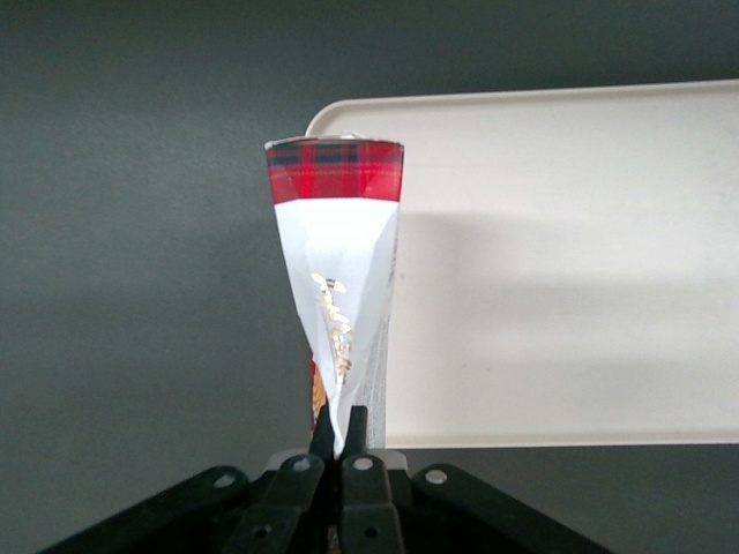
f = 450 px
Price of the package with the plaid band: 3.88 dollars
What is the depth value of the box at (342,270)? (Unit: centimeters) Return JSON.
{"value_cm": 14}

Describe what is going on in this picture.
A black gripper is holding a white package with a red plaid band and gold lettering. Behind it, a cream-white tray lies on a dark grey surface.

What is the distance between point (437,80) and the box at (342,270), measured point to point? (Unit: centimeters) Return JSON.
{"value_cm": 23}

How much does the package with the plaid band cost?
It costs 3.88 dollars.

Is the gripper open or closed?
The gripper is closed, pinching the package.

What's the camera's distance to point (253,54)? (Unit: centimeters) Return JSON.
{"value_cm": 32}

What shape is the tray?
Rectangular with rounded corners

